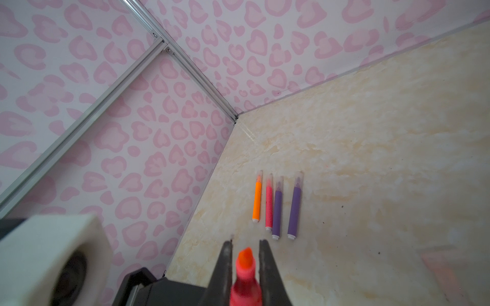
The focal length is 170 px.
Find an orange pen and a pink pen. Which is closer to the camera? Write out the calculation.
Orange pen: pixel (256, 198), depth ≈ 42.7 cm
Pink pen: pixel (245, 278), depth ≈ 6.7 cm
Comparison: 6.7 < 42.7
Closer: pink pen
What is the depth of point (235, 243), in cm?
40.9
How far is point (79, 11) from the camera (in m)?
0.496
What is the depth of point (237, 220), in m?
0.445
